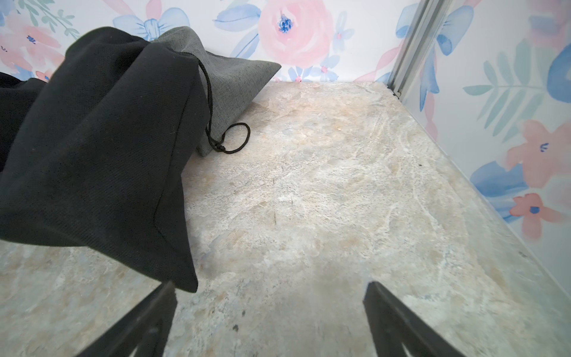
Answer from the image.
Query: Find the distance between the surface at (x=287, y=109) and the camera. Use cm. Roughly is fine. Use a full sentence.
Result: The depth of the surface at (x=287, y=109) is 37 centimetres.
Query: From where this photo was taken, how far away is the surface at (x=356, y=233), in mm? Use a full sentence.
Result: From where the picture was taken, the surface at (x=356, y=233) is about 213 millimetres away.
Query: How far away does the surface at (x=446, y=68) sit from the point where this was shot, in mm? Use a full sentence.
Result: From the viewpoint of this photo, the surface at (x=446, y=68) is 328 millimetres away.
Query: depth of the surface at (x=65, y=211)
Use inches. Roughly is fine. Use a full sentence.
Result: The z-distance from the camera to the surface at (x=65, y=211) is 4 inches.
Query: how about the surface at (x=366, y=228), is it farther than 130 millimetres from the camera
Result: yes
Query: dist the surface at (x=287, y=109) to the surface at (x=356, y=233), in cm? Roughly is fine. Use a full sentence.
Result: The Euclidean distance from the surface at (x=287, y=109) to the surface at (x=356, y=233) measures 24 centimetres.
